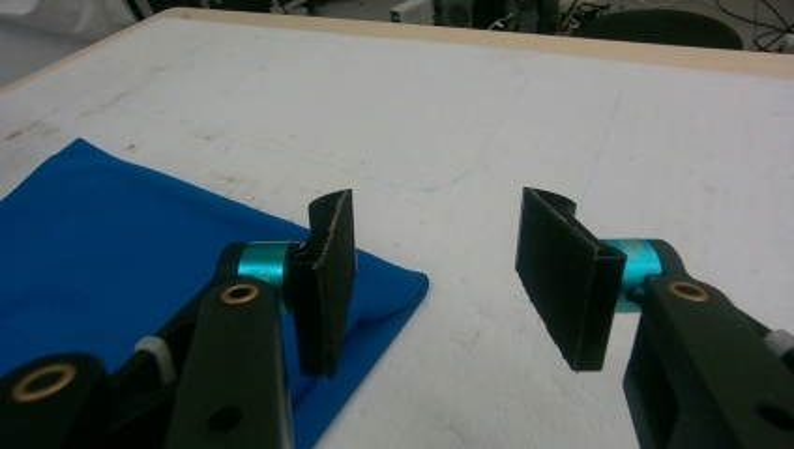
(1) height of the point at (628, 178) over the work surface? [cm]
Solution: 0.0 centimetres
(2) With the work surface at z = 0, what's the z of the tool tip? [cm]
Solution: 9.1 centimetres
